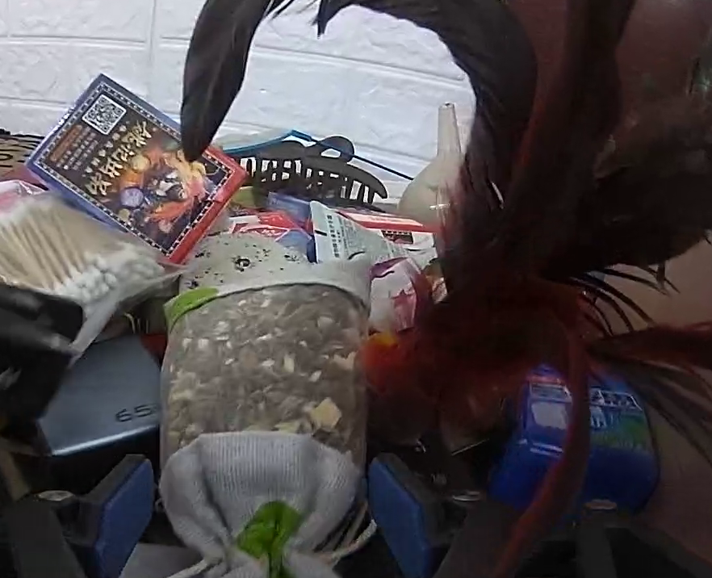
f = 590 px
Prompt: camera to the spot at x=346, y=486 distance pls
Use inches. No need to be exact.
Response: 6 inches

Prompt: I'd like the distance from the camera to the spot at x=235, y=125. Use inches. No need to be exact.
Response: 20 inches

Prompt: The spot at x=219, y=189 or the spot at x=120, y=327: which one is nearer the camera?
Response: The spot at x=120, y=327

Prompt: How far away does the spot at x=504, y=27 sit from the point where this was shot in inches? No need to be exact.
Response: 5 inches

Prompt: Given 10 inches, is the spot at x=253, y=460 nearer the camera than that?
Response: Yes

